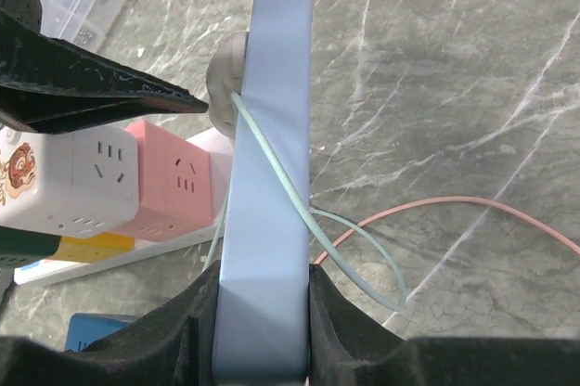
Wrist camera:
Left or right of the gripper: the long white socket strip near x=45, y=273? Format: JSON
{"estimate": "left"}
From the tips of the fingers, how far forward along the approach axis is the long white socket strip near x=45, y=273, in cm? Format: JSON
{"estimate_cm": 12.9}
